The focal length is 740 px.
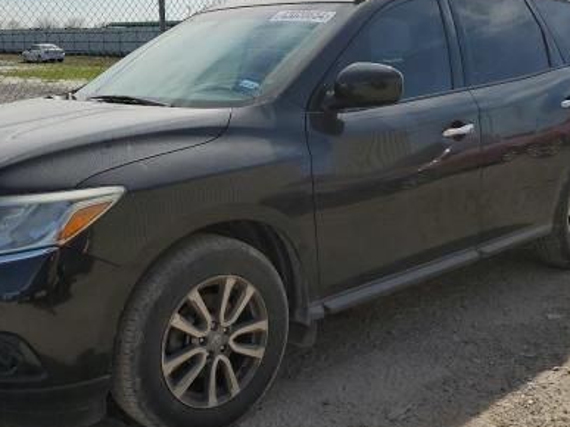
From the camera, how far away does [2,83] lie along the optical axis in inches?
641

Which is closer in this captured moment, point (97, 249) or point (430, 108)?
point (97, 249)

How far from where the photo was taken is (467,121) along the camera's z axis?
3.78 metres

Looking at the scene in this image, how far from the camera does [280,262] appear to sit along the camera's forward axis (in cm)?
314

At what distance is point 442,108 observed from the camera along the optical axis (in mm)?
3673

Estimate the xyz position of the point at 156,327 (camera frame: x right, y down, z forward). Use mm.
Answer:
(-458, 407, 2623)

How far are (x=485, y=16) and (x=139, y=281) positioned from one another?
2617 mm

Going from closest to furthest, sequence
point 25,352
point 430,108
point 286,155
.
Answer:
point 25,352 → point 286,155 → point 430,108

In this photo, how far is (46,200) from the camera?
242 centimetres

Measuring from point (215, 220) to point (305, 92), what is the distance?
0.74 meters

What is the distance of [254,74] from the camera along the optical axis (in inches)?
129

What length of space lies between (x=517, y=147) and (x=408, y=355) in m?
1.32

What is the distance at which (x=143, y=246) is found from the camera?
8.39ft

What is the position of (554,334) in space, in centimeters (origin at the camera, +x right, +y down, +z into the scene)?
(140, 63, 393)

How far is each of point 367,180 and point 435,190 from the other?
19.2 inches

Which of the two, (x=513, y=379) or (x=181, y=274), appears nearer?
(x=181, y=274)

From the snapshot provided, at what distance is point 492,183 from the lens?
397 cm

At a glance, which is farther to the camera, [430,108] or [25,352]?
[430,108]

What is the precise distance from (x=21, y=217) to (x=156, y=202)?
0.46 m

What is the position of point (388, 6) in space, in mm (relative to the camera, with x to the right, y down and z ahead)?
(494, -995, 3583)

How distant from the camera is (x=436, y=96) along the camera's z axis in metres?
3.70

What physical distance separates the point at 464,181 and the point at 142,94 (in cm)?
166

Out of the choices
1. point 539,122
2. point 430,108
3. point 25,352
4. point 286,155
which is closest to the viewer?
point 25,352
